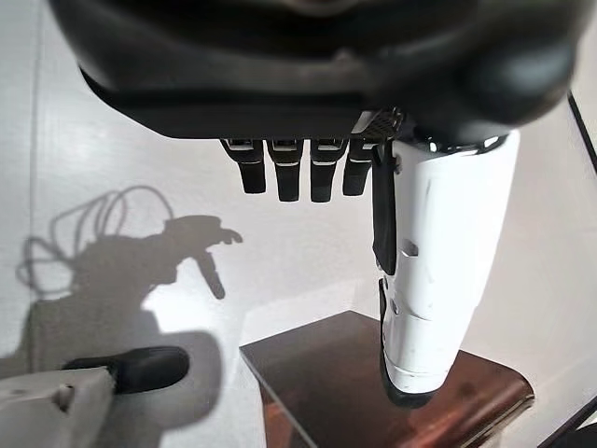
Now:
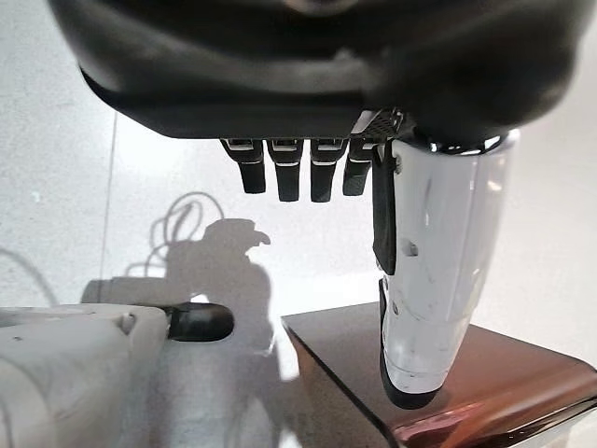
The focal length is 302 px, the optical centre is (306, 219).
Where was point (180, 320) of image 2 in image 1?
[127, 373]
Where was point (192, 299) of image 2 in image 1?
[139, 342]
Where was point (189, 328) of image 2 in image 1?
[139, 379]
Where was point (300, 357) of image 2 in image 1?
[262, 385]
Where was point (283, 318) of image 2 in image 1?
[242, 348]
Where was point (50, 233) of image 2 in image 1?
out of view
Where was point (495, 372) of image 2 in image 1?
[446, 391]
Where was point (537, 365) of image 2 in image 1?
[480, 376]
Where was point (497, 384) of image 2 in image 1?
[448, 405]
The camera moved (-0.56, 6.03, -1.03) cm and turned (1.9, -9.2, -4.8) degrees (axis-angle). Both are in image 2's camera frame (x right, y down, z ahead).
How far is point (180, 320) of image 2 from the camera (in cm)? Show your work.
Match in image 1: (127, 373)
Lens distortion: small
With the camera's turn undone = (127, 373) rotated by (-1.9, 9.2, 4.8) degrees = (174, 360)
Disparity in y = 360 - 320 = 40 px
Pixels from centre = 360 - 219 = 141 px
Depth = (focal length · move down - pixels from centre · move ahead) / disparity = (302 · 6.03 - 141 · (-1.03)) / 40 = (1821.06 - (-145.23)) / 40 = 1966.29 / 40 = 49.2 cm
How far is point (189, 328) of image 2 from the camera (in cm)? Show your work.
Match in image 1: (139, 379)
Lens distortion: small
With the camera's turn undone = (139, 379) rotated by (-1.9, 9.2, 4.8) degrees = (183, 368)
Disparity in y = 368 - 328 = 40 px
Pixels from centre = 368 - 219 = 149 px
Depth = (focal length · move down - pixels from centre · move ahead) / disparity = (302 · 6.03 - 149 · (-1.03)) / 40 = (1821.06 - (-153.47)) / 40 = 1974.53 / 40 = 49.4 cm
